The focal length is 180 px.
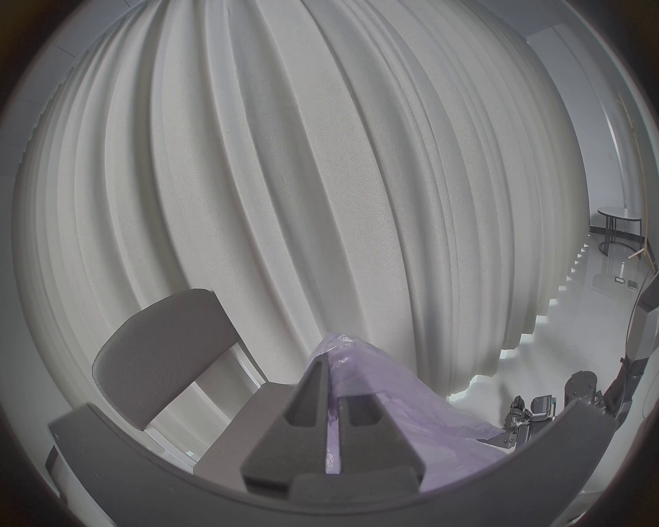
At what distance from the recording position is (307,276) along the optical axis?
36.9cm

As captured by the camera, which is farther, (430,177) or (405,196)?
(405,196)

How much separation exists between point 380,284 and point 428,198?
244mm

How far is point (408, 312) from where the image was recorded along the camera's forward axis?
0.432m

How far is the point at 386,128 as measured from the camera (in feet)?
1.210

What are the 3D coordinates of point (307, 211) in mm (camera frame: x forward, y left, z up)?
(378, 46, 117)

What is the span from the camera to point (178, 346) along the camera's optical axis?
1.064ft

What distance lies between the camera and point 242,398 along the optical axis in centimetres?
49.5

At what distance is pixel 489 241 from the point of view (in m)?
0.449

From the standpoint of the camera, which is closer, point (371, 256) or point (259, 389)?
point (371, 256)

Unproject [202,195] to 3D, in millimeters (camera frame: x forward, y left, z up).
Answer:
(367, 312, 172)

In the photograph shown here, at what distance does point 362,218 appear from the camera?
0.401 metres

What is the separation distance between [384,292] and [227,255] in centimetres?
41.1

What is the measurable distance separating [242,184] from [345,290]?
380 millimetres

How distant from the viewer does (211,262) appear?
0.407 metres

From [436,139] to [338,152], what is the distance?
0.255 metres

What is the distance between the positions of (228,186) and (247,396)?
0.675 meters

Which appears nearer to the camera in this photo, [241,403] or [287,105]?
[287,105]

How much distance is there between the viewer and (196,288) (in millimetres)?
454

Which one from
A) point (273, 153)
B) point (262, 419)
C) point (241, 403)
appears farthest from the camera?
point (241, 403)

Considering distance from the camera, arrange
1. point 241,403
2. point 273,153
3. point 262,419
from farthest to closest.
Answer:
point 241,403 > point 262,419 > point 273,153

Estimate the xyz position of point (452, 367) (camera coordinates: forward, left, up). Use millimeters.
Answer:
(526, -460, -383)

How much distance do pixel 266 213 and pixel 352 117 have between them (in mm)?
281
